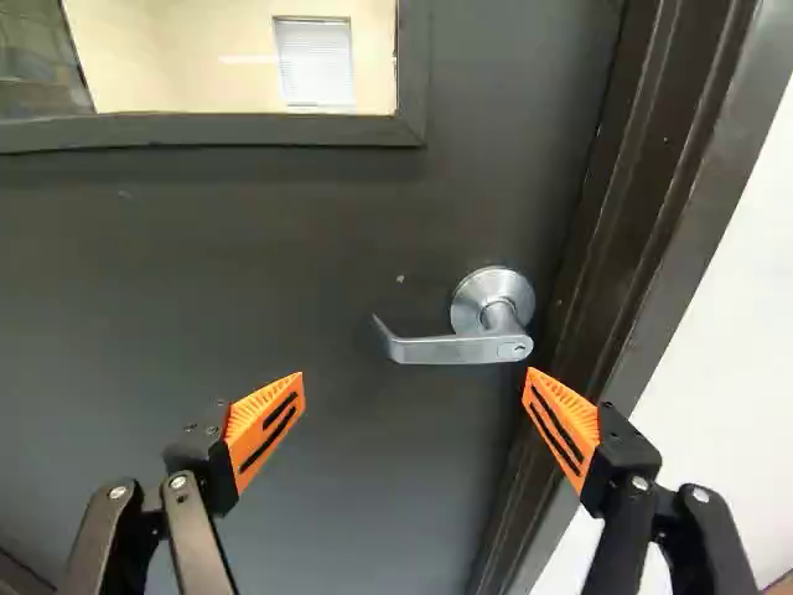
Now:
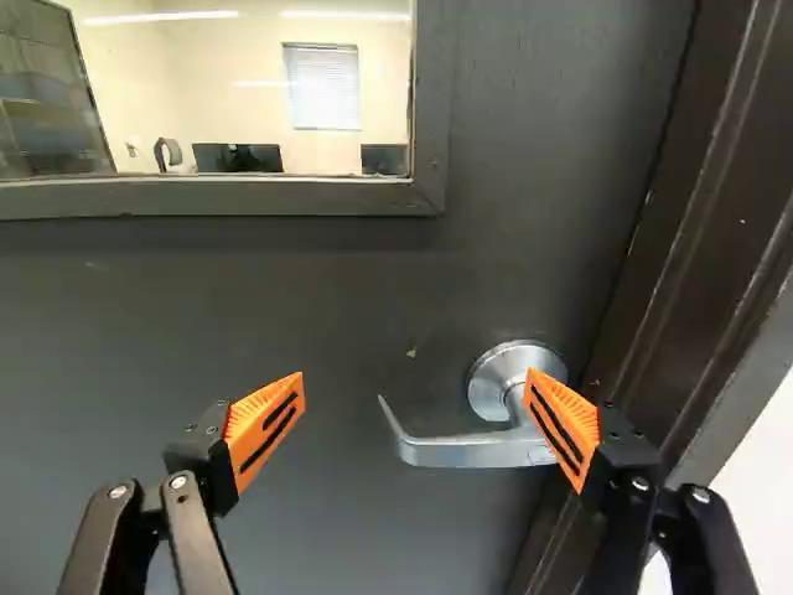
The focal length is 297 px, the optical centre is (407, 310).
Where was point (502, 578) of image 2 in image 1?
[484, 499]
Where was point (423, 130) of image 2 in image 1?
[405, 66]
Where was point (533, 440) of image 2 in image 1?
[501, 337]
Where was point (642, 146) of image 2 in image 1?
[593, 85]
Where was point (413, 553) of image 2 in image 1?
[404, 474]
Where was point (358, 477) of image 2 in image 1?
[355, 399]
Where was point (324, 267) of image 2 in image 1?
[322, 195]
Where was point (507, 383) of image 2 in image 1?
[482, 304]
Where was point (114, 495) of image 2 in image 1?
on the gripper
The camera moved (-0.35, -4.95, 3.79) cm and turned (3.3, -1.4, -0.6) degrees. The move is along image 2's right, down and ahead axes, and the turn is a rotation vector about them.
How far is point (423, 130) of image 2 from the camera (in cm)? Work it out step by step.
Same point in image 1: (405, 66)
Lens distortion: small
Corrected for the turn = (405, 66) rotated by (-3.3, 1.4, 0.6) degrees = (415, 93)
Parallax in y = 93 − 130 = -37 px
Pixels from centre = 93 − 310 = -217 px
Depth = (focal length × move down − pixels from centre × move ahead) ÷ parallax = (297 × (-4.95) − (-217) × 3.79) ÷ (-37) = (-1470.15 − (-822.43)) ÷ (-37) = -647.72 ÷ (-37) = 17.5 cm
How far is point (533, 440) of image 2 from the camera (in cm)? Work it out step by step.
Same point in image 1: (501, 337)
Lens distortion: small
Corrected for the turn = (501, 337) rotated by (-3.3, 1.4, 0.6) degrees = (509, 356)
Parallax in y = 356 − 440 = -84 px
Pixels from centre = 356 − 310 = 46 px
Depth = (focal length × move down − pixels from centre × move ahead) ÷ parallax = (297 × (-4.95) − 46 × 3.79) ÷ (-84) = (-1470.15 − 174.34) ÷ (-84) = -1644.49 ÷ (-84) = 19.6 cm
